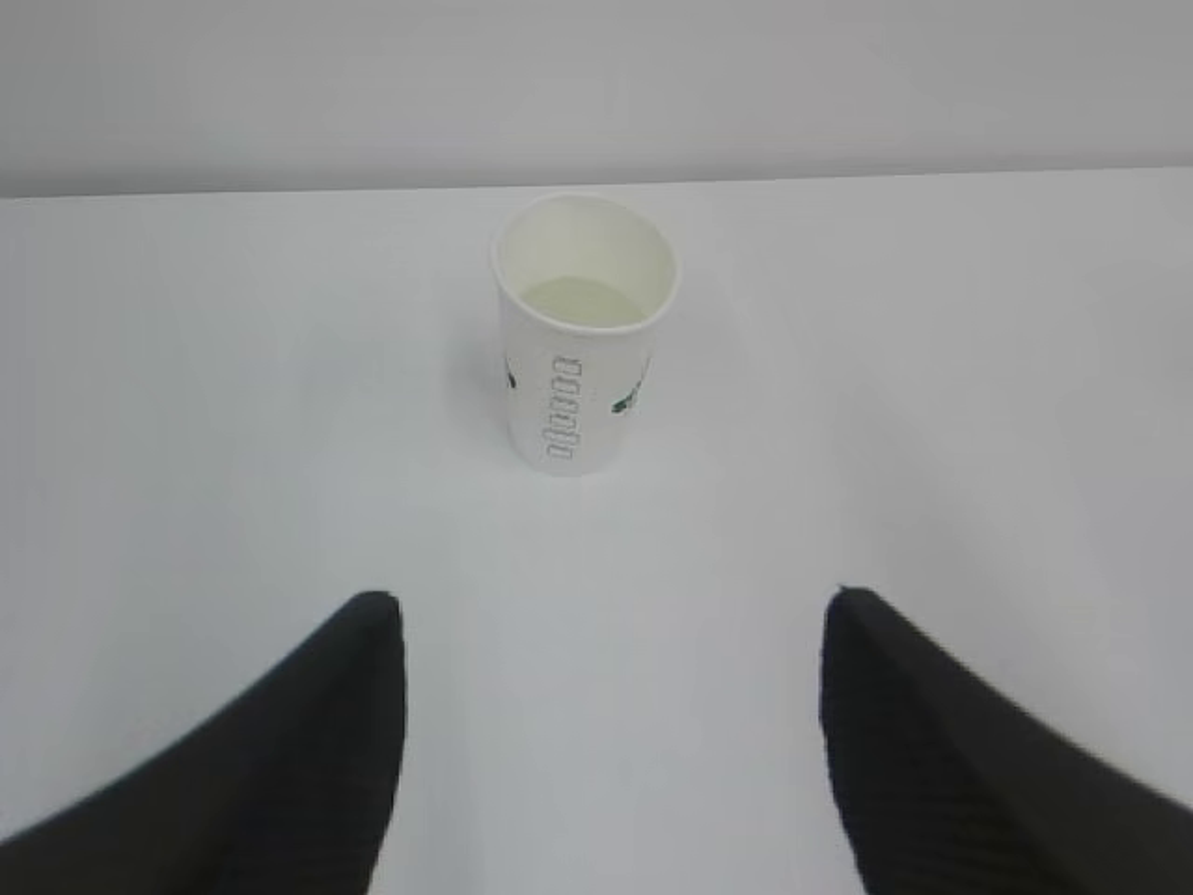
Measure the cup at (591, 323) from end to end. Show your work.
True size ≈ 12.9 cm
Endpoints: (578, 194), (606, 463)
Size in the image = √((606 − 578)² + (463 − 194)²) = 270 px
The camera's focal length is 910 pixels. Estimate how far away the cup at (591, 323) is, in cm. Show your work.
Distance from the camera = focal length × true size ÷ size in the image = 910 × 12.9 ÷ 270 = 43.5 cm
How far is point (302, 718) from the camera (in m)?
0.085
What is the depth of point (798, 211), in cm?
61.9
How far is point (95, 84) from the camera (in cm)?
53.9
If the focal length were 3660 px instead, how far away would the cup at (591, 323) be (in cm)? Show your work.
Distance from the camera = focal length × true size ÷ size in the image = 3660 × 12.9 ÷ 270 = 174.9 cm
